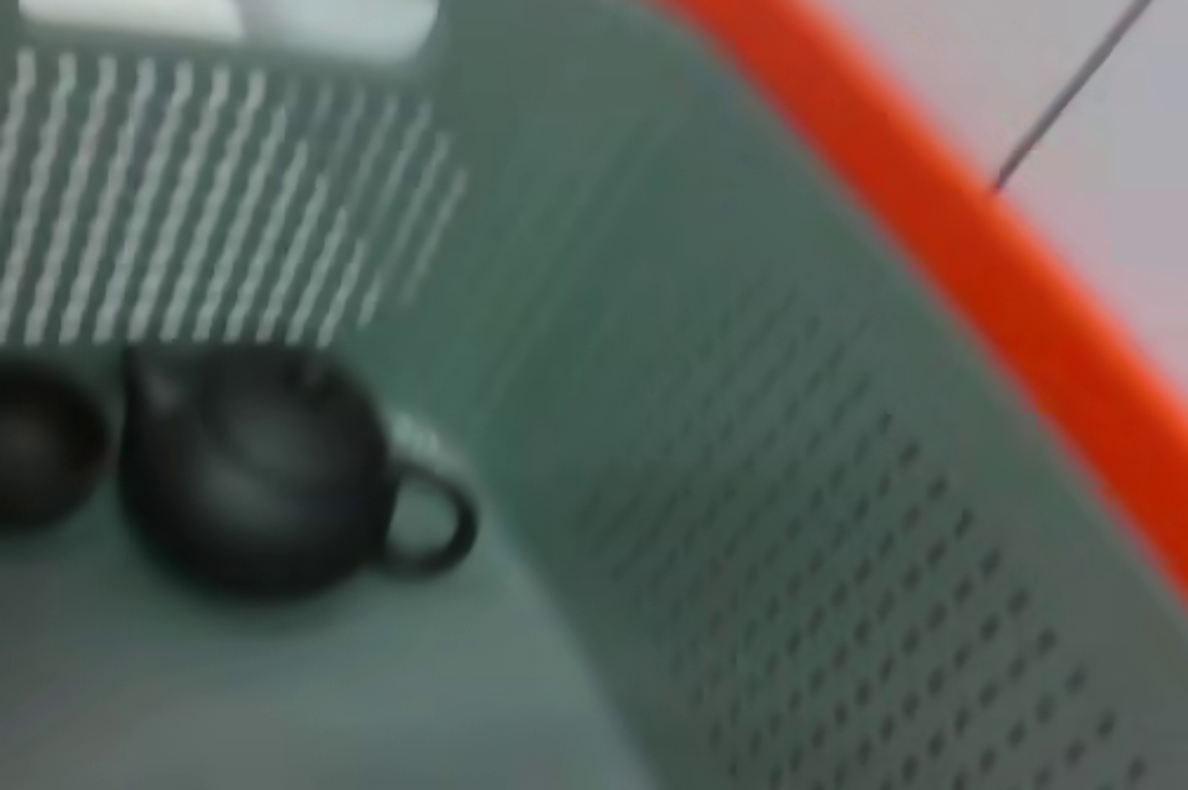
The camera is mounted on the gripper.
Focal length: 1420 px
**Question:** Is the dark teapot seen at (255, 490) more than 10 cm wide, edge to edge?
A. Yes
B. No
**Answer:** B.

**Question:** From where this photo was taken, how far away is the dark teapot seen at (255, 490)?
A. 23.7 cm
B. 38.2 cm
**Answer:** B.

